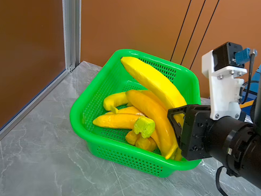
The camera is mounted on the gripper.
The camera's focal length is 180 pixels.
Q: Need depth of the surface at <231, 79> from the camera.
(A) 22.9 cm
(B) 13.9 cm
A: A
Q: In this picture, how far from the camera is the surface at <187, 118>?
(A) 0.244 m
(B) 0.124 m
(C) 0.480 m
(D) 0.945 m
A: A
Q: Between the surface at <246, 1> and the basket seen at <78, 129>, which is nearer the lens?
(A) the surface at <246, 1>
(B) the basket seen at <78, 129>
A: B
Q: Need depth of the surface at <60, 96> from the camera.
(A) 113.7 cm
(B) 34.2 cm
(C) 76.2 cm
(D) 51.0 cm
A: D
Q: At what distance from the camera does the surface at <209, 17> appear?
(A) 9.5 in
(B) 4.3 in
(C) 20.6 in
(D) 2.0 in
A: C
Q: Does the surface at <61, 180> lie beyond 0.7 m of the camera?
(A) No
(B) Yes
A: A
